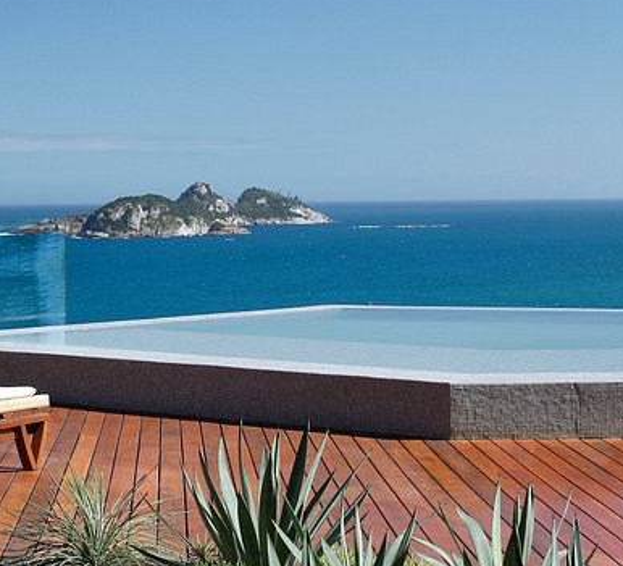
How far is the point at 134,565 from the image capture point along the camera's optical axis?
3332mm

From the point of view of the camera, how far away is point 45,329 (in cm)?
768

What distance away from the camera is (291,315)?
35.5ft

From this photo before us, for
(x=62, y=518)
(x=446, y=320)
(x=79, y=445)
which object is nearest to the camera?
(x=62, y=518)

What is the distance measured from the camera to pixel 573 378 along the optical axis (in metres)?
5.76

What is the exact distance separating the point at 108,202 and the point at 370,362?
71291 millimetres

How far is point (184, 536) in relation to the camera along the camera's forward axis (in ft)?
12.1

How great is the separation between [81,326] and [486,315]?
3861mm

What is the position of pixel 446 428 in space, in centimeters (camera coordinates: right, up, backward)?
(64, -69, -568)

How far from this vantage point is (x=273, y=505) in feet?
9.56

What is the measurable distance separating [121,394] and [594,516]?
3040 mm

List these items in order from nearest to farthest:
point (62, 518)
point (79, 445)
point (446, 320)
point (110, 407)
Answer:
point (62, 518)
point (79, 445)
point (110, 407)
point (446, 320)

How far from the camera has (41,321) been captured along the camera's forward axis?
305 inches

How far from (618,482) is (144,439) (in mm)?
2213

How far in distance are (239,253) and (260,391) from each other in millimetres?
65362

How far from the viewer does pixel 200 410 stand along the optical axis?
624 centimetres

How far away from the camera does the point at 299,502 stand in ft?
9.92

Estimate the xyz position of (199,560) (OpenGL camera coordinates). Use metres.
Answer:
(-0.31, -0.78, -3.28)

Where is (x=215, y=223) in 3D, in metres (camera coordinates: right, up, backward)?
(-6.17, 3.83, -75.32)

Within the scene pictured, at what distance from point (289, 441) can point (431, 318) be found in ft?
17.0

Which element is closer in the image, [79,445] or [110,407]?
[79,445]

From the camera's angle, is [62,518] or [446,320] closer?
[62,518]
